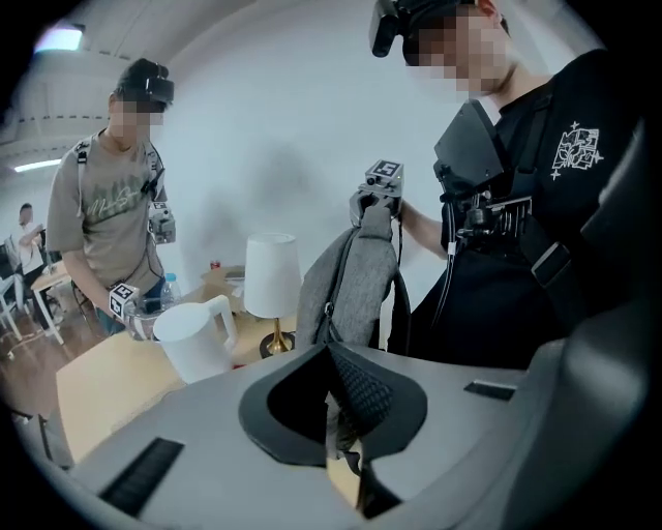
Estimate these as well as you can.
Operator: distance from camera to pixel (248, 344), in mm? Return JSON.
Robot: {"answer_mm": 474}
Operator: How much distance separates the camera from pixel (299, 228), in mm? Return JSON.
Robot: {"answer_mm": 666}
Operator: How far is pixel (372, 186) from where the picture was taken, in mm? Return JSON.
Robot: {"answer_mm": 325}
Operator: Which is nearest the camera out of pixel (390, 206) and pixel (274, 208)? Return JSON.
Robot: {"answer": "pixel (390, 206)"}
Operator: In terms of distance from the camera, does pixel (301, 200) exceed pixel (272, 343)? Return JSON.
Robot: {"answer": true}
